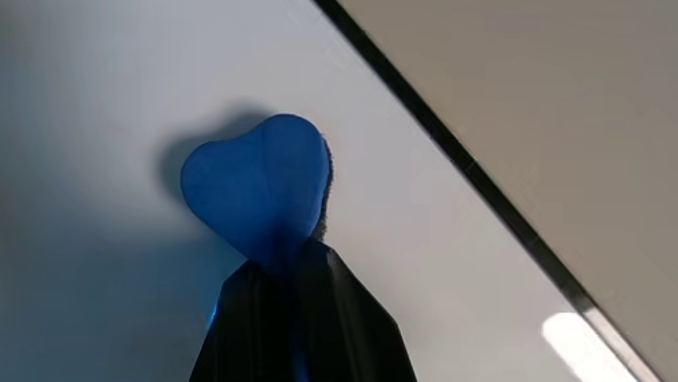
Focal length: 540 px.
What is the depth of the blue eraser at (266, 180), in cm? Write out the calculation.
Actual size ~ 3.4 cm
Opposite edges: (222, 236), (312, 125)
Size in the image = sqrt((312 - 222)**2 + (236 - 125)**2) = 143 px
Distance from the camera = focal length * actual size / size in the image = 540 * 3.4 / 143 = 12.8 cm
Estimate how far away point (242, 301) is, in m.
0.109
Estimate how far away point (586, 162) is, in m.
0.151
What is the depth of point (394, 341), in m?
0.091
